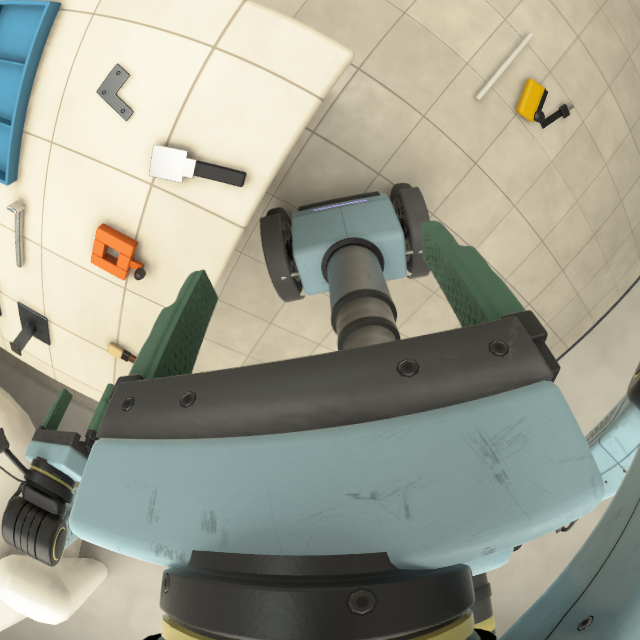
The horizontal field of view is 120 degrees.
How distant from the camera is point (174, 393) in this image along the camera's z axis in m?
0.069

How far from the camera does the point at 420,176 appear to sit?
3.552 ft

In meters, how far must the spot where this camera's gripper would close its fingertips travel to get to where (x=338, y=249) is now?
0.748

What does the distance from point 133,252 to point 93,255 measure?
0.256 ft

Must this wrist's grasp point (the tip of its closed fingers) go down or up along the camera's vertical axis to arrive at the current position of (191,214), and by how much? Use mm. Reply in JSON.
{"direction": "up", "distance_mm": 116}

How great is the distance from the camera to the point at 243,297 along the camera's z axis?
4.769ft

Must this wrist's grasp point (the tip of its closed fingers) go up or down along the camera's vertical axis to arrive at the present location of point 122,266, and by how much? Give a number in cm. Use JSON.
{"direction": "up", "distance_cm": 5.3}

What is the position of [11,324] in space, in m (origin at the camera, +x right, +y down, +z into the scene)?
(-0.787, 0.011, 0.493)

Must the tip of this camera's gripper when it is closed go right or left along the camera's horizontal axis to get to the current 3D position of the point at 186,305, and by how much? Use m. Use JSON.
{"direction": "left", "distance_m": 0.056}

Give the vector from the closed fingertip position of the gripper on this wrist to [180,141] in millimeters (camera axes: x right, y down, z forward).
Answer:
(-172, -195, 161)

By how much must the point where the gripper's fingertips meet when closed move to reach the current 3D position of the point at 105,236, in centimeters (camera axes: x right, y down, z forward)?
(-31.6, -9.5, 21.6)

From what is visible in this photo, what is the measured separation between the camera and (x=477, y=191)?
3.642 ft

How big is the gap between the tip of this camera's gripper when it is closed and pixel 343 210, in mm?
873

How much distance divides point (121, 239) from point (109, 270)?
0.214 feet

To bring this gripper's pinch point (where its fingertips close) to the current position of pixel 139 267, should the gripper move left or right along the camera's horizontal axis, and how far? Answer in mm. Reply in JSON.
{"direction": "left", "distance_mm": 271}

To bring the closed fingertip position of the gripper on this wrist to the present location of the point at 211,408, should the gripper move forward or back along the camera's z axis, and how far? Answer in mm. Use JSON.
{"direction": "back", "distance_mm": 87}

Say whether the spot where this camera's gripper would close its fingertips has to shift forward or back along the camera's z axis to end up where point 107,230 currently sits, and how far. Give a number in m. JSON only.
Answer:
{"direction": "forward", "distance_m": 0.216}

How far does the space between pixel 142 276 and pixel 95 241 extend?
0.328 ft

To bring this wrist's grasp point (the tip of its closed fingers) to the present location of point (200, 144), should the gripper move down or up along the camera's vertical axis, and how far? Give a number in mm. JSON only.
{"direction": "up", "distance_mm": 189}

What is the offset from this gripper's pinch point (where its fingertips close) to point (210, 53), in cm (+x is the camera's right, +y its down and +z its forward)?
(-12.3, -27.9, 9.2)
